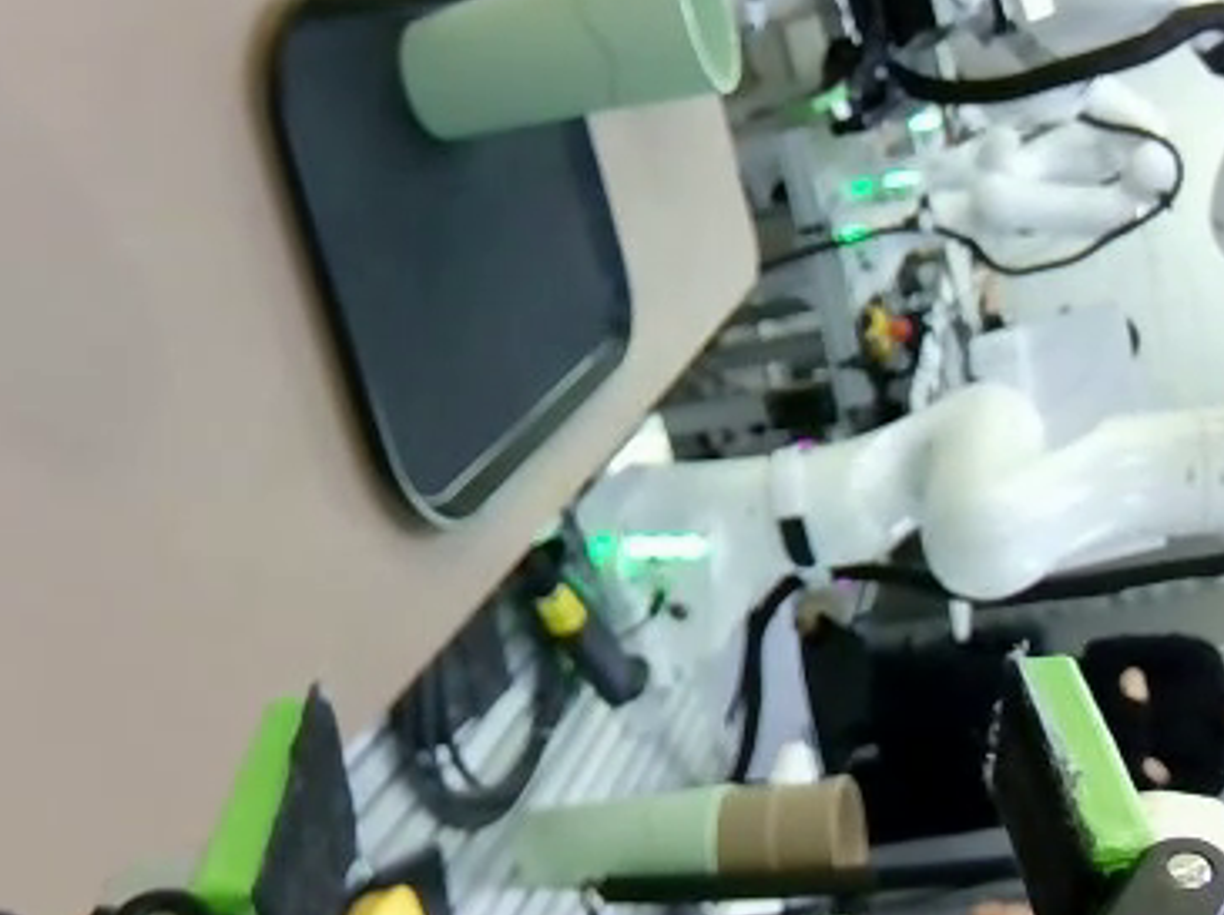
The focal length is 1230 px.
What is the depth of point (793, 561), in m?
1.066
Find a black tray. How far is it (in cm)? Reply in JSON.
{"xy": [467, 259], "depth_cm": 65.2}
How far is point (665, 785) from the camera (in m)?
1.130
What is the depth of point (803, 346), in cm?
278.3
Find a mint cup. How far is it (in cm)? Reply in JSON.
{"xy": [618, 28], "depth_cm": 56.4}
